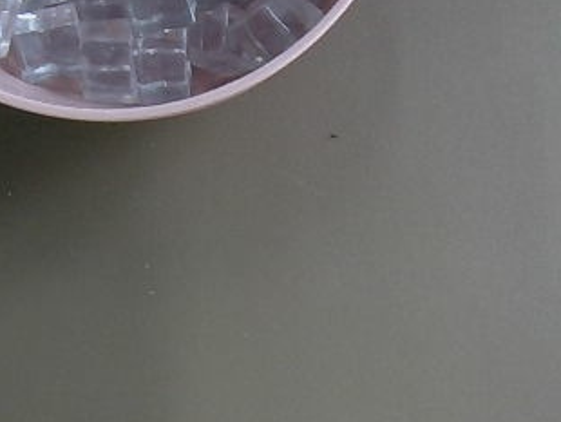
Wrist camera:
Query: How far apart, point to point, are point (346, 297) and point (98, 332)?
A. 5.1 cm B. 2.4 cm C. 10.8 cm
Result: C
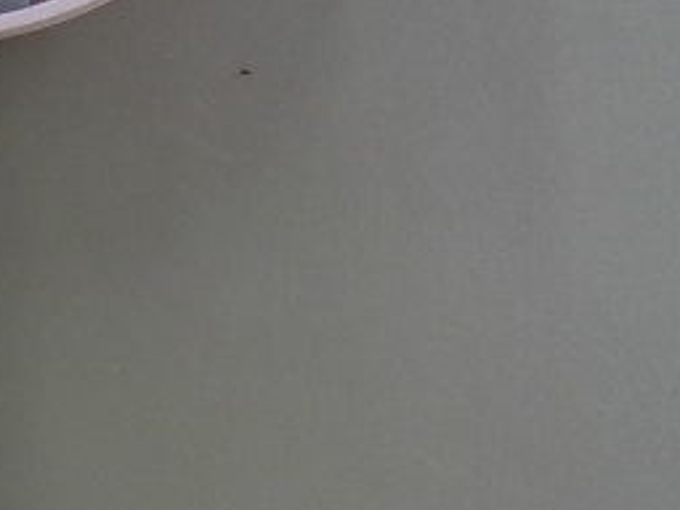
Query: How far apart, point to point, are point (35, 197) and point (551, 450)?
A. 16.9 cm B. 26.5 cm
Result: A
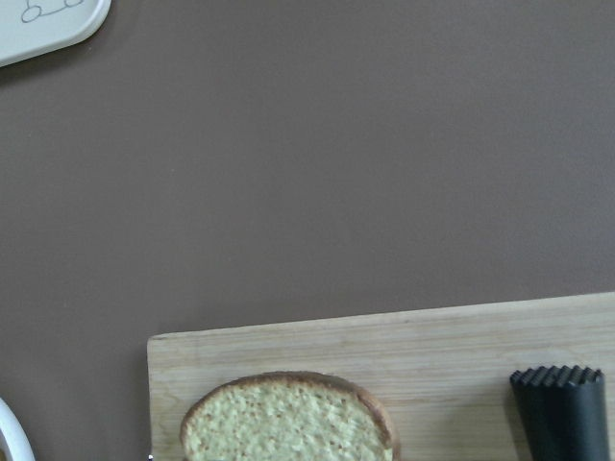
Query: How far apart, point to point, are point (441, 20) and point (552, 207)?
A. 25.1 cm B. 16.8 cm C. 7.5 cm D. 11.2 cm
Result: D
